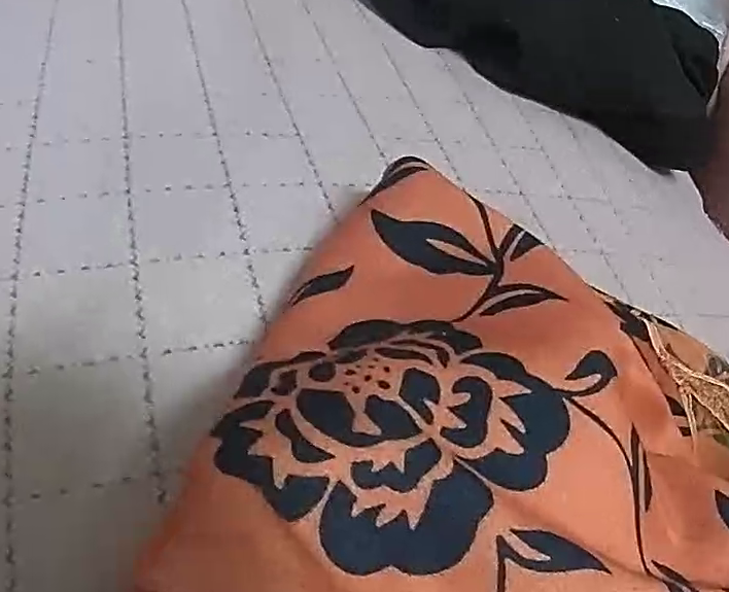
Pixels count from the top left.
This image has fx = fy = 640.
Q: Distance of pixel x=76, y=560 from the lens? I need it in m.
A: 0.111
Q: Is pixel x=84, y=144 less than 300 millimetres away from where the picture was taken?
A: Yes.
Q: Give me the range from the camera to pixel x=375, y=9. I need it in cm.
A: 37.5
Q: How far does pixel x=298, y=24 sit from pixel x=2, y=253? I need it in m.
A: 0.228
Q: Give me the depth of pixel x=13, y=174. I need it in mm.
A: 188
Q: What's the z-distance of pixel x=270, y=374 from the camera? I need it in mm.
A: 132
